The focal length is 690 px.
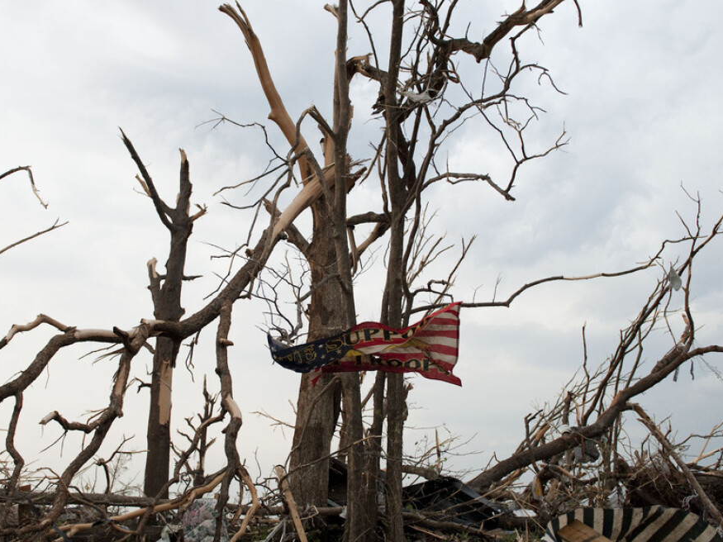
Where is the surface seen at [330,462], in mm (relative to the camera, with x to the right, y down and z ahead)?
(-313, 1894, 6821)

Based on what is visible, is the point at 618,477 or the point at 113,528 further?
the point at 618,477

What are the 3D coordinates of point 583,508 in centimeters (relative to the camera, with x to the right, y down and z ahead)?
(133, 142, 419)

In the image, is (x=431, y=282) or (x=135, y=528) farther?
(x=431, y=282)

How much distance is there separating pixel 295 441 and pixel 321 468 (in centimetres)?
55

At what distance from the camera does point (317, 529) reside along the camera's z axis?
19.2 ft

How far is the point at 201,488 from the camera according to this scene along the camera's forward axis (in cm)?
467

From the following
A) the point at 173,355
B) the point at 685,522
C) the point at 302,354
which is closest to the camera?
the point at 685,522

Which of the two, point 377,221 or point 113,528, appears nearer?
point 113,528

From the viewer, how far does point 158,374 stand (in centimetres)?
570

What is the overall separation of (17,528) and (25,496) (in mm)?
1181

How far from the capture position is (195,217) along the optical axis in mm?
8101

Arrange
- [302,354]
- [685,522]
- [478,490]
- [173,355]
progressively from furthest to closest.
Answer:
1. [478,490]
2. [173,355]
3. [302,354]
4. [685,522]

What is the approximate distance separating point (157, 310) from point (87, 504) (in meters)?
3.40

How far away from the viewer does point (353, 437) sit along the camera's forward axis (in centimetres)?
531

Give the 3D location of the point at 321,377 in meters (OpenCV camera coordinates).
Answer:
(-0.41, 1.08, 6.95)

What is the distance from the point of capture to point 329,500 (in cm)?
657

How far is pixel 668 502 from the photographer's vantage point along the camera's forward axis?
20.9 ft

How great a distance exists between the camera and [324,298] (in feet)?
23.9

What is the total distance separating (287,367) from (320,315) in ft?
7.58

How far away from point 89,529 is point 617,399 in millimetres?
5170

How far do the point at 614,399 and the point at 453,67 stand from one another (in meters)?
3.81

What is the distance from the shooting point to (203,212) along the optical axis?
319 inches
